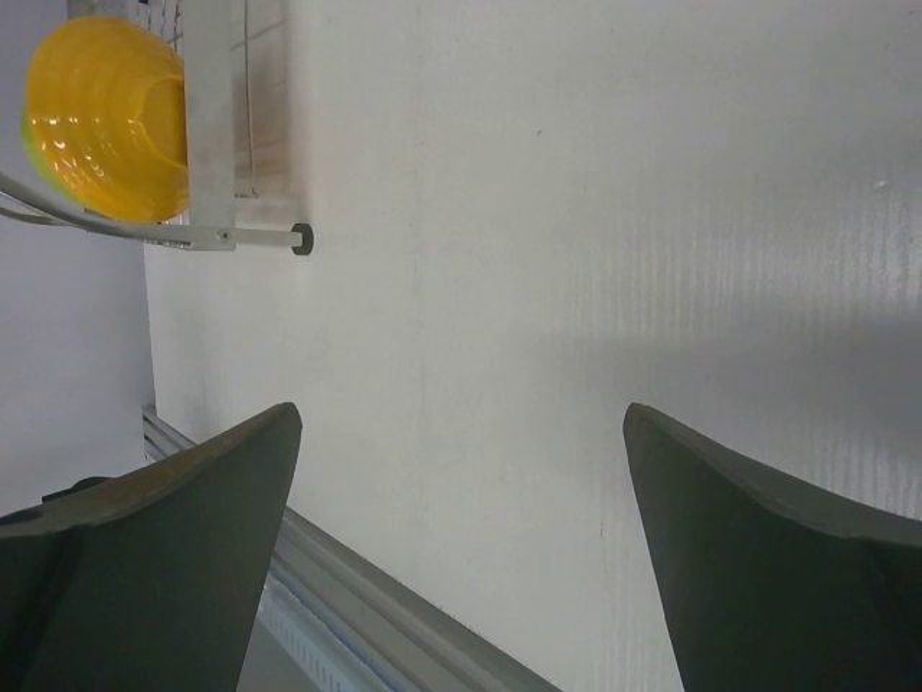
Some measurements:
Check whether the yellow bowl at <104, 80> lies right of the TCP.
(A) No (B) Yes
A
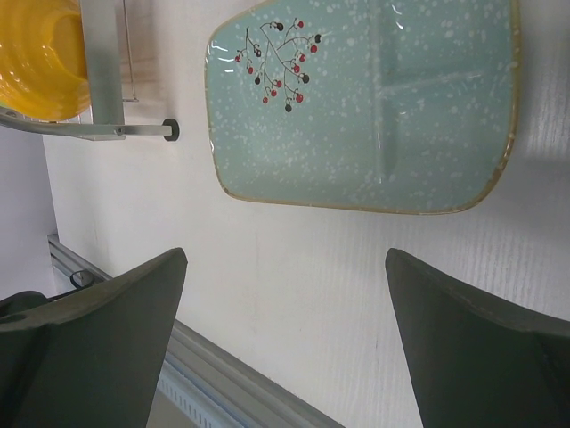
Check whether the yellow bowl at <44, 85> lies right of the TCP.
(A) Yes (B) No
B
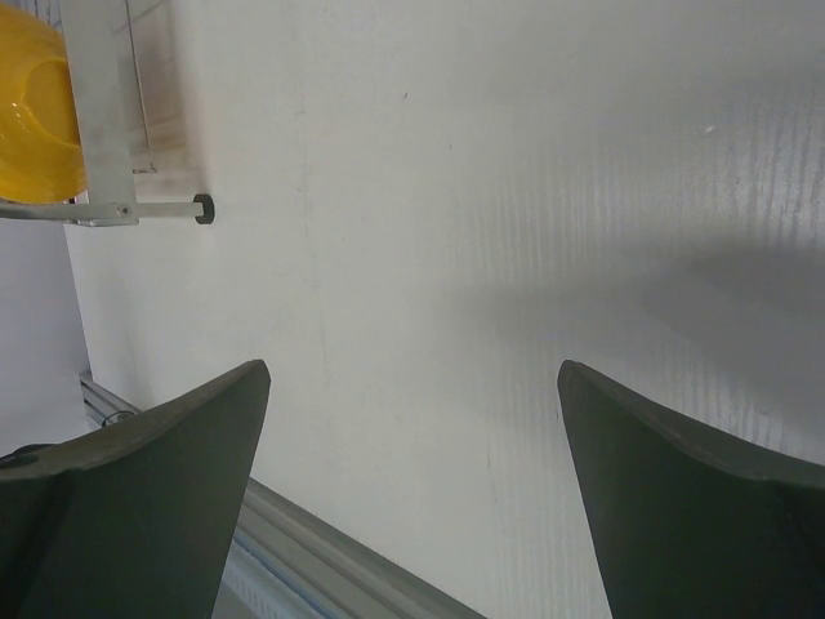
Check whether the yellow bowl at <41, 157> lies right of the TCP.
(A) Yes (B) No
B
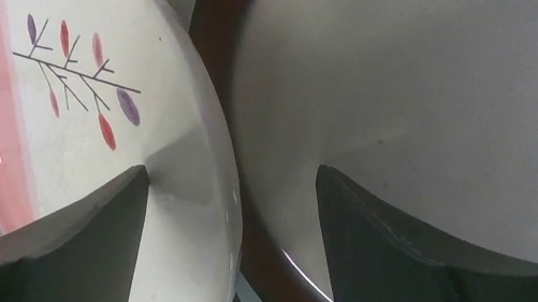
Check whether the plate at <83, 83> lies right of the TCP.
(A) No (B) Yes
A
